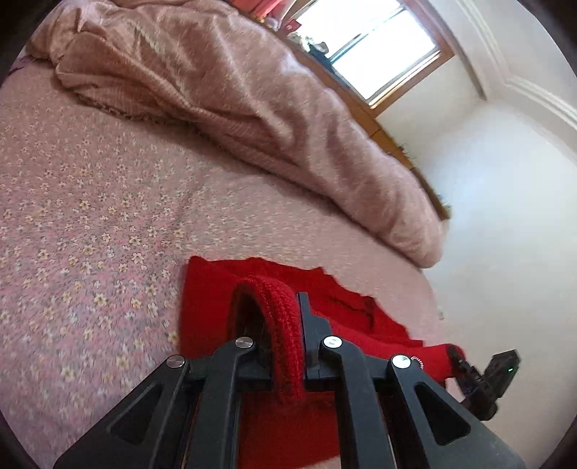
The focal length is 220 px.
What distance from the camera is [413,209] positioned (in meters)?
0.599

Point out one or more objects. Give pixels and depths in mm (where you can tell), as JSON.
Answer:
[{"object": "rolled quilt", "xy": [252, 108], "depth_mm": 262}, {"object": "flowered bed", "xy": [90, 224]}]

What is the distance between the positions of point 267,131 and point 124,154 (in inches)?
7.96

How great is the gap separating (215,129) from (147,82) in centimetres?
13.5

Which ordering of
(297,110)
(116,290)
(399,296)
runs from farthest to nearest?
(399,296)
(297,110)
(116,290)

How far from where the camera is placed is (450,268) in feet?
5.017

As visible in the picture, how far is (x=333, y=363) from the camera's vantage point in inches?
2.80

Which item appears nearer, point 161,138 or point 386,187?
point 161,138

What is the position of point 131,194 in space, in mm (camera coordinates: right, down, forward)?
(-167, -51, 188)

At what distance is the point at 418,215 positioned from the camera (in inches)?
24.75

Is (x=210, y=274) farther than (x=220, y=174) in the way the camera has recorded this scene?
No

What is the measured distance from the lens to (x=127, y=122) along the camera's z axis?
8.50 inches

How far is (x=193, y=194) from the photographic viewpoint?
24.7cm

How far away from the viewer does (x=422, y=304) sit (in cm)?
62.1

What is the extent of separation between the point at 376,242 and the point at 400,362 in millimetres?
560

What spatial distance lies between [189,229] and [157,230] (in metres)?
0.037

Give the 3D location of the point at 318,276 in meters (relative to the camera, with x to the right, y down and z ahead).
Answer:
(0.043, 0.049, 0.315)

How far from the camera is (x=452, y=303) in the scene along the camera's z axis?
139.2 centimetres
